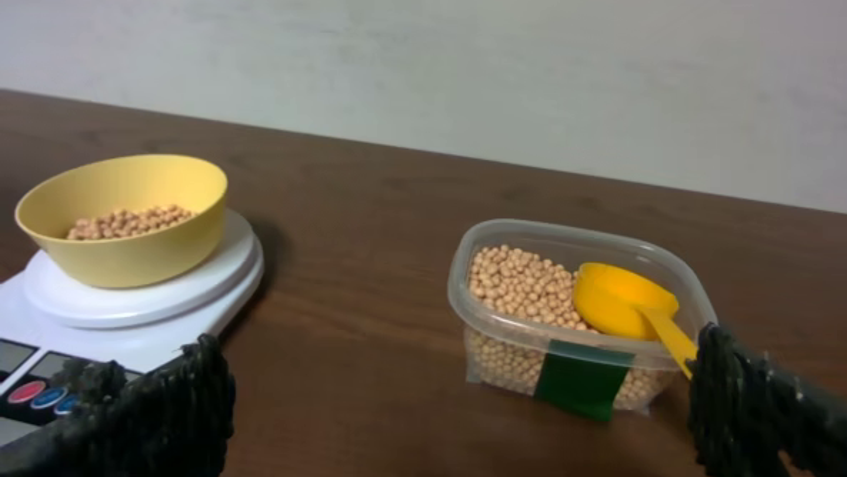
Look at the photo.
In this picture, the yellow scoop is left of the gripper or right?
right

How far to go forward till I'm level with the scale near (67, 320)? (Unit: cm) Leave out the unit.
15.7

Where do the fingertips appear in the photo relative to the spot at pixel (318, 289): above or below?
below

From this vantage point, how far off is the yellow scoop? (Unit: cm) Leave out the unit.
27.0

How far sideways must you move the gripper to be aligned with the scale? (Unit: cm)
left: 23.7

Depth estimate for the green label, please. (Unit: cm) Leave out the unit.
27.1

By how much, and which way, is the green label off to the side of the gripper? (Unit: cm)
right: 7.3

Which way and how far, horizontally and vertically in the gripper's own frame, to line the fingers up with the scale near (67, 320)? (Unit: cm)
left: 23.7, down: 10.3

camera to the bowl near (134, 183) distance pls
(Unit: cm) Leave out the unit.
34.4

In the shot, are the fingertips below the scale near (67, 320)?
yep

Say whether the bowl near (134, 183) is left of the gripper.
yep

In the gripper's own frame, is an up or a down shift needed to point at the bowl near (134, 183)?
down

